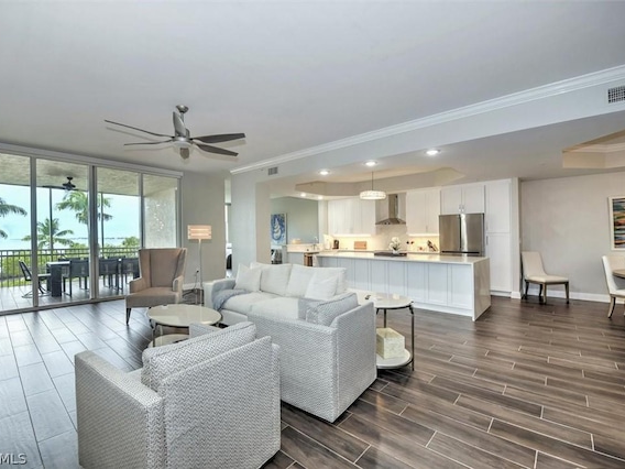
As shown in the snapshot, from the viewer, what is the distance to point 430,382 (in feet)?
9.28

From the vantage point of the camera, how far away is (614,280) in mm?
5249

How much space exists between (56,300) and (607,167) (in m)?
10.4

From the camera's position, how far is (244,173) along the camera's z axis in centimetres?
680

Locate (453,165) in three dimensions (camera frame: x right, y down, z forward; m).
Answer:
(2.41, -1.18, 5.38)

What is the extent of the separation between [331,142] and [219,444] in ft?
15.0

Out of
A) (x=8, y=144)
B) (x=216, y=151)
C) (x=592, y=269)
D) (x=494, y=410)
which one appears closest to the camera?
(x=494, y=410)

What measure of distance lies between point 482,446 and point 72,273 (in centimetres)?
699

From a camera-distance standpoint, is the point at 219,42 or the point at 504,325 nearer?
the point at 219,42

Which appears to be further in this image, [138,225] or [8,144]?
[138,225]

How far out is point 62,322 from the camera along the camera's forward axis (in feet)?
15.1

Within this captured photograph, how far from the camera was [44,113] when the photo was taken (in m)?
3.80

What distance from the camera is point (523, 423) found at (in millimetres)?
2248

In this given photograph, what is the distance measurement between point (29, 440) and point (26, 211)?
16.2ft

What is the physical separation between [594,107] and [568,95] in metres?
0.26

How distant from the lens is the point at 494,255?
21.7 feet

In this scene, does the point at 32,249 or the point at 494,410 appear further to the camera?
the point at 32,249

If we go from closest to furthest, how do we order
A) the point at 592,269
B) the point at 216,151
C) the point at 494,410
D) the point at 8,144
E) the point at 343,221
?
the point at 494,410
the point at 216,151
the point at 8,144
the point at 592,269
the point at 343,221

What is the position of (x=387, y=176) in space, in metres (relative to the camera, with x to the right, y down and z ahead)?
(1.96, -1.52, 8.20)

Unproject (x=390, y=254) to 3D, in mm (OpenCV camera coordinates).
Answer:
(1581, 419, 6410)

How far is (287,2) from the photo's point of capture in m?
2.08

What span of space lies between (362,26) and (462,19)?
2.37 ft

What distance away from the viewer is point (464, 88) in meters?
3.37
